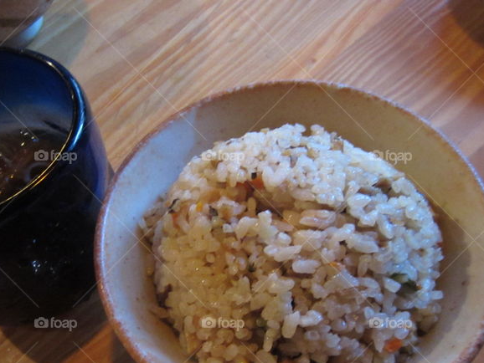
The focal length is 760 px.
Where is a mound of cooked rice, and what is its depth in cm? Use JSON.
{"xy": [295, 265], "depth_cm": 22.5}
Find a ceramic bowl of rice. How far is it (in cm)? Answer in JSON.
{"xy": [300, 258], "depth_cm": 22.8}
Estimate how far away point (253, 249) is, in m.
0.23
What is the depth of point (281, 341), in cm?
23.0
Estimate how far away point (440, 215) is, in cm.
25.3
